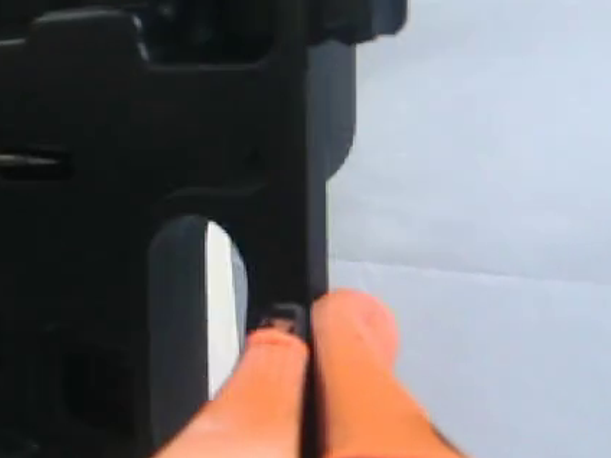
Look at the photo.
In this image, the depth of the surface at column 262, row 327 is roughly 10.5 centimetres.
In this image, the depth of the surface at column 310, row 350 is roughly 10.1 centimetres.
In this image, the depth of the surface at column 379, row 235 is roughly 62.4 centimetres.
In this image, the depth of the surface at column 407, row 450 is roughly 7.7 centimetres.
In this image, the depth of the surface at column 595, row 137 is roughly 54.2 centimetres.
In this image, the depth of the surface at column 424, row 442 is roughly 7.8 centimetres.
